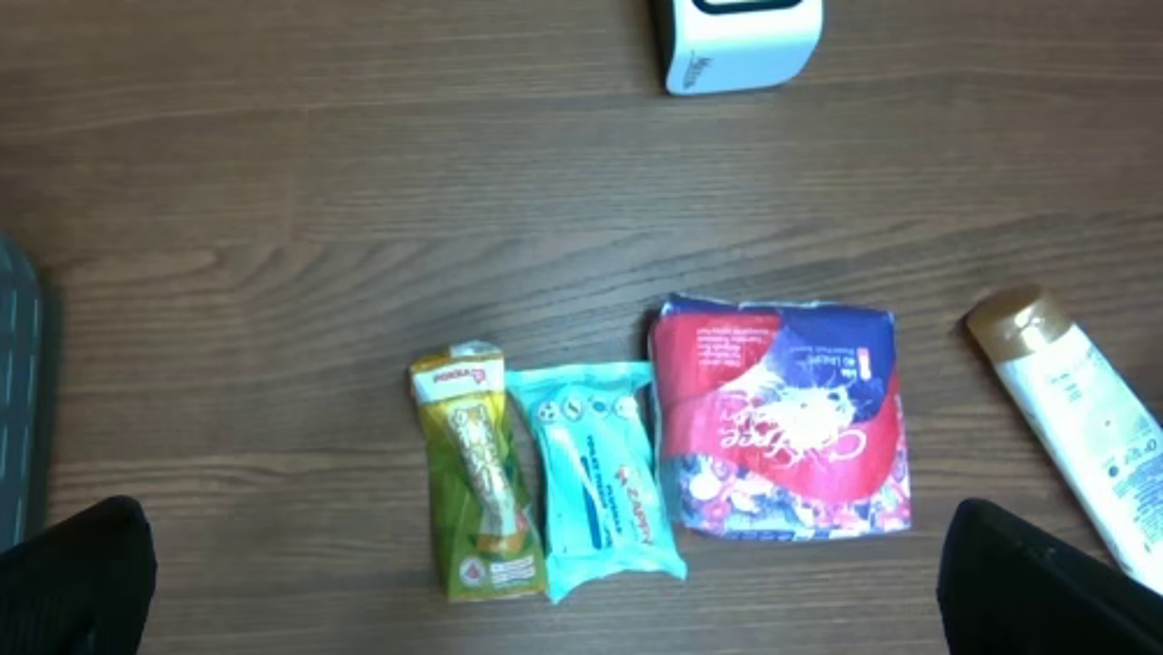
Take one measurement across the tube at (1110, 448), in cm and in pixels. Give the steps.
Real size ~ 5.7 cm
Endpoints: (1069, 481), (1150, 418)
Size in the image = sqrt((1150 - 1069)**2 + (481 - 418)**2) = 103 px
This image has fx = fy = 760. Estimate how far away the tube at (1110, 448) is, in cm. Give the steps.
Depth = focal length * real size / size in the image = 760 * 5.7 / 103 = 42.1 cm
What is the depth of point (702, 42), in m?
0.436
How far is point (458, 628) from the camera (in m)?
0.426
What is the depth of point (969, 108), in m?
0.497
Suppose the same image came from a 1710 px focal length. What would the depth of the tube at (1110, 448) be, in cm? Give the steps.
Depth = focal length * real size / size in the image = 1710 * 5.7 / 103 = 94.6 cm
